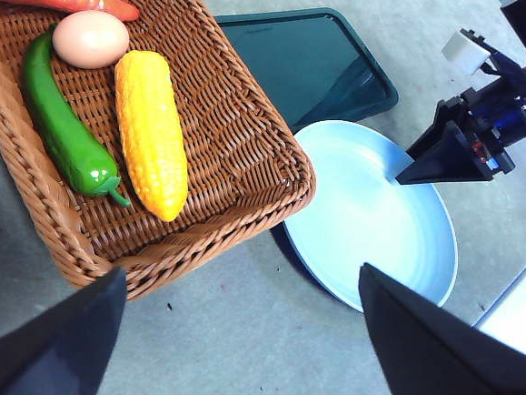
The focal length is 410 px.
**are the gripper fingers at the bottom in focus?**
no, they're blurry

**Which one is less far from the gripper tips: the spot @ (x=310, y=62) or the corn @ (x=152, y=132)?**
The corn

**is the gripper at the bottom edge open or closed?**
open

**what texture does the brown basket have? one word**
woven

